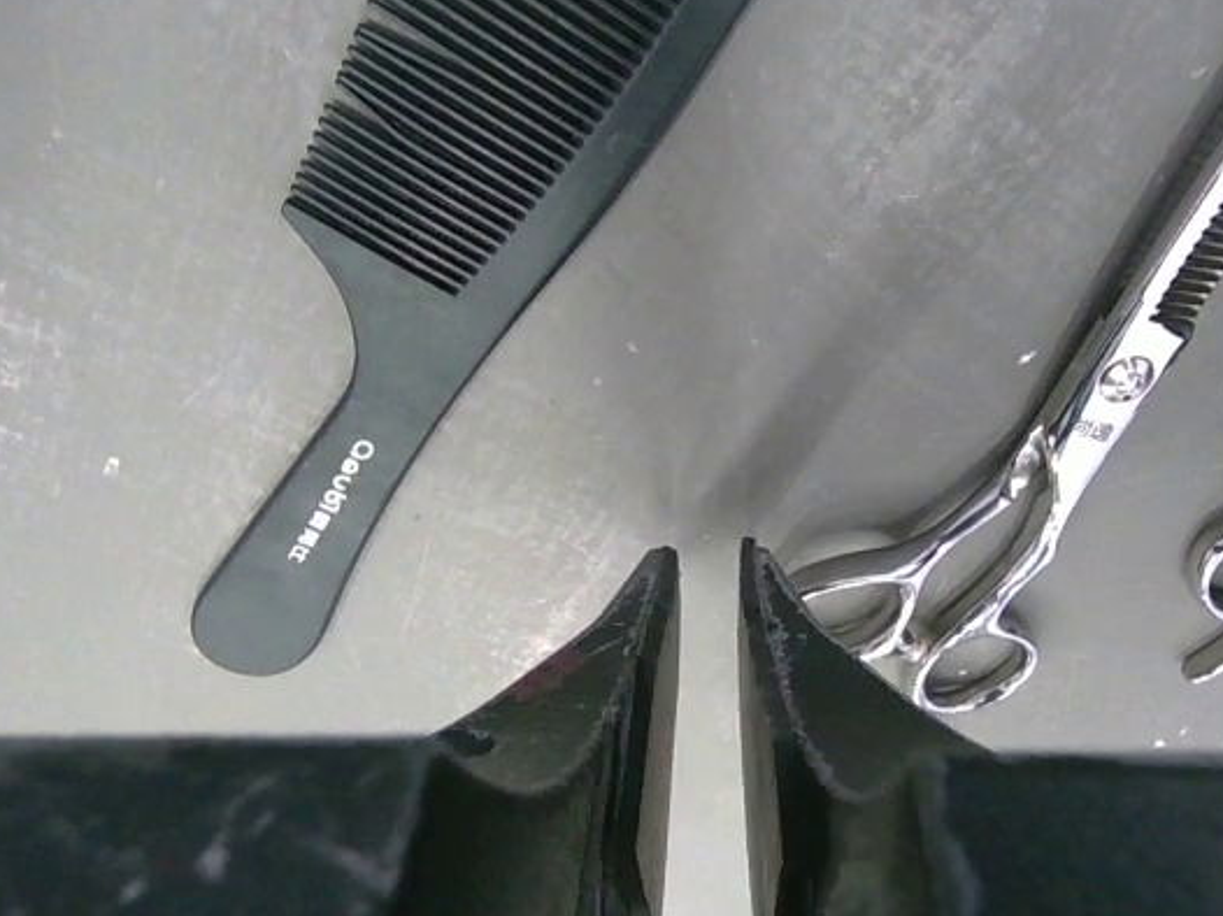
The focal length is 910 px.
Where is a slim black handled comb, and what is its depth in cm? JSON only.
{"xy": [549, 15], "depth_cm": 10.6}
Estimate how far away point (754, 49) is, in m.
0.11
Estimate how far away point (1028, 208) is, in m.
0.12
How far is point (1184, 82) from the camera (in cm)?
11.3
